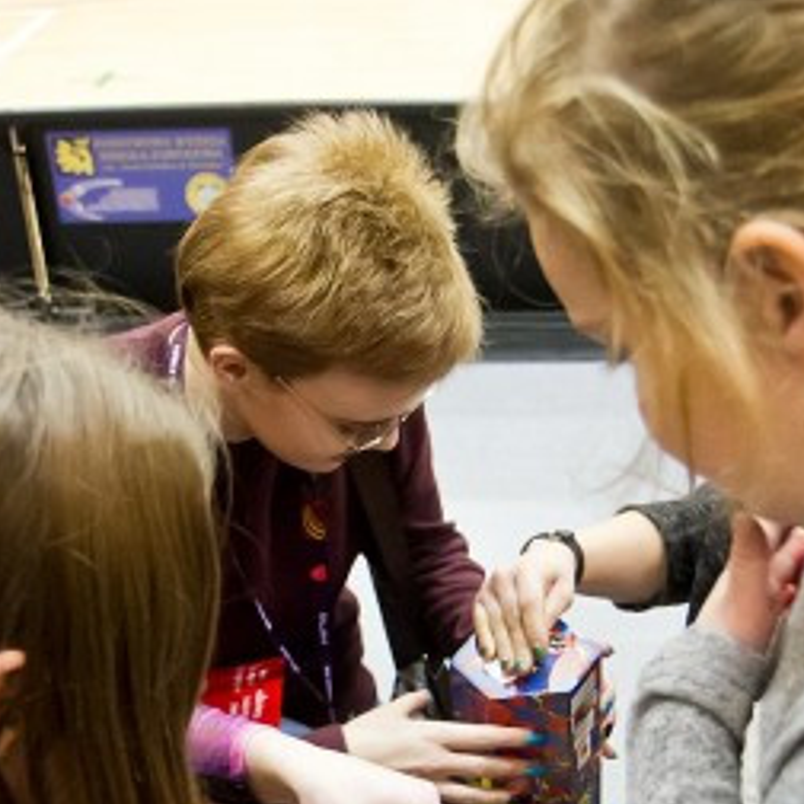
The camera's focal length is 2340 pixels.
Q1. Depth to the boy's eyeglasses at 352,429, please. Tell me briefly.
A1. 166 cm, roughly.

